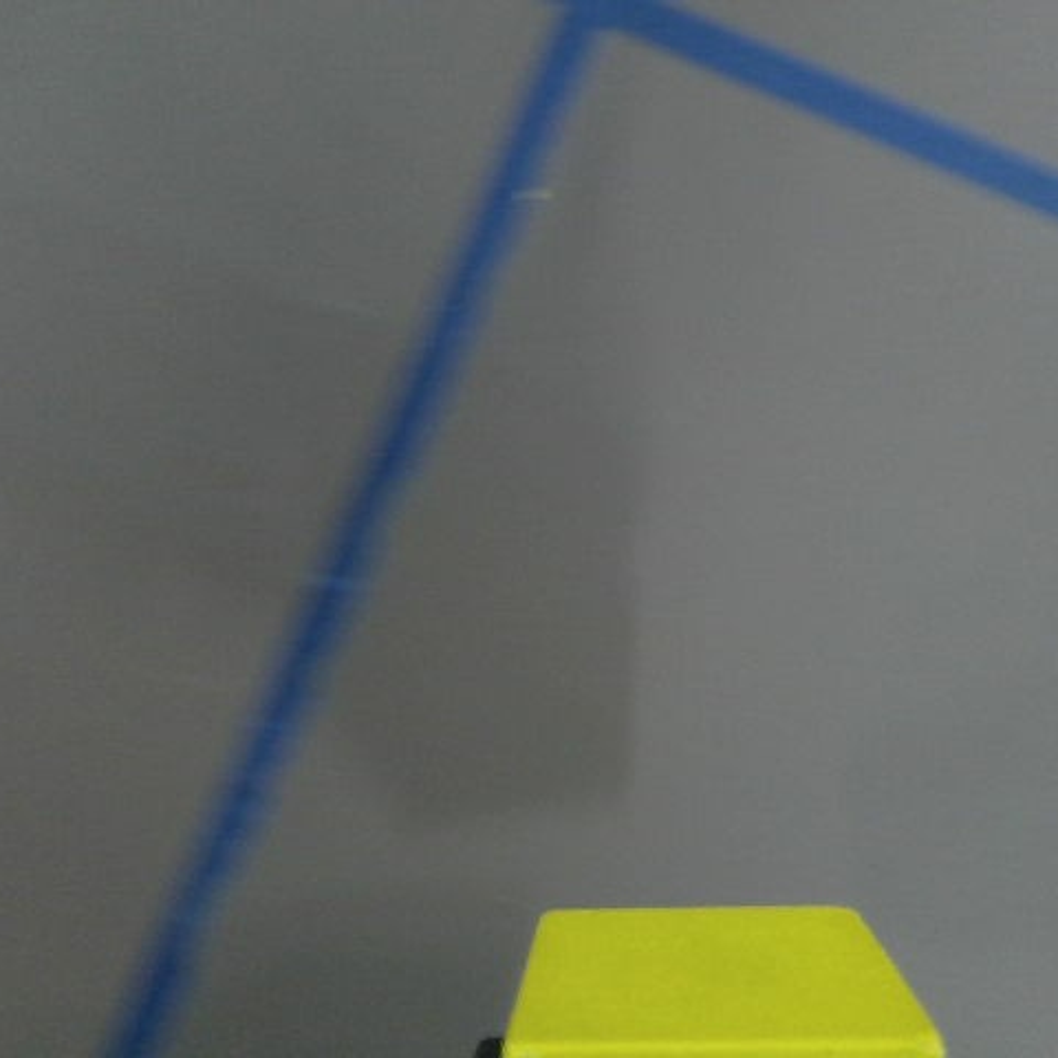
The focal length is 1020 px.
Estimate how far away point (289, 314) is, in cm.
21.6
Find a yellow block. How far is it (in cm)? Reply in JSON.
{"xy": [662, 981], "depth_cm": 13.6}
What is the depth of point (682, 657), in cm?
22.8
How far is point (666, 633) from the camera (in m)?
0.23
